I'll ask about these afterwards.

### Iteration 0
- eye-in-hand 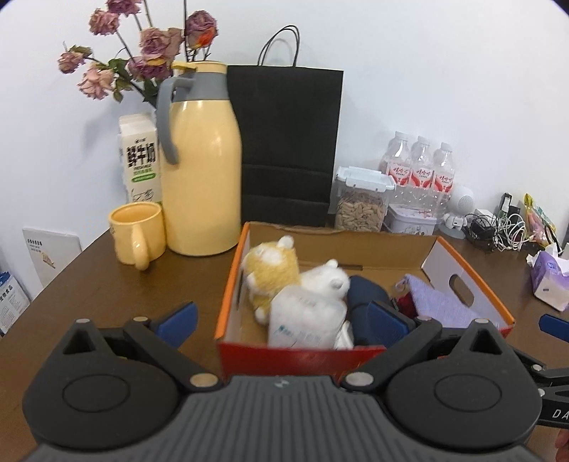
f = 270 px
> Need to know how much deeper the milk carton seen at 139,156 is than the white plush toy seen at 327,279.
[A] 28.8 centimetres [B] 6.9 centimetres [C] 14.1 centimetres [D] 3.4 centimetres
C
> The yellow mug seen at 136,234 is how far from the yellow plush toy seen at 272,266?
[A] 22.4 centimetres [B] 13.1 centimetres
A
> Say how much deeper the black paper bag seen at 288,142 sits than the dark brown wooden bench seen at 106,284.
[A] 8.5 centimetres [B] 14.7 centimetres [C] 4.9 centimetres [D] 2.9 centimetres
B

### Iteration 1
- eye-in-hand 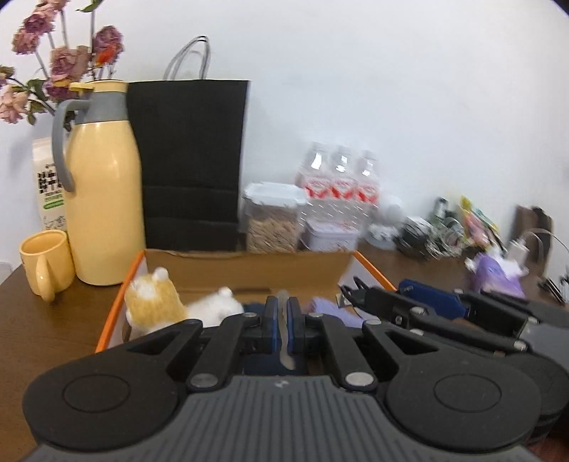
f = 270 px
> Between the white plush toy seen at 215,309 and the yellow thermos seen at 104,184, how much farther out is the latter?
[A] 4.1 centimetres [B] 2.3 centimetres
A
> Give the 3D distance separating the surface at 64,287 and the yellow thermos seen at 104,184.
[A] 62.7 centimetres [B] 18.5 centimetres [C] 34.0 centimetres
B
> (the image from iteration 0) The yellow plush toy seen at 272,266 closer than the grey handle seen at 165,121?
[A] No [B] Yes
B
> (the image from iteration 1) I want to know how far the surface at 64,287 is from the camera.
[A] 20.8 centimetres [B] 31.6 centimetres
B
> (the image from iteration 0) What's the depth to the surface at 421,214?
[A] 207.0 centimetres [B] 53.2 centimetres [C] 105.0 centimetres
B
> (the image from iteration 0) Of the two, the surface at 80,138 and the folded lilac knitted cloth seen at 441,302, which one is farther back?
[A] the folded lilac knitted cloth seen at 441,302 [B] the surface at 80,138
B
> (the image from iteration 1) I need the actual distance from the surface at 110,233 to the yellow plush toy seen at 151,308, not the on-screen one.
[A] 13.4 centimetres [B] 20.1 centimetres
B
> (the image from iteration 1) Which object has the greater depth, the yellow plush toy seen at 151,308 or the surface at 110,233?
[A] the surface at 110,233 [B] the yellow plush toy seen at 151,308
A
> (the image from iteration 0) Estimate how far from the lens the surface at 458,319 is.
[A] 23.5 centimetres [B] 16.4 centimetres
A
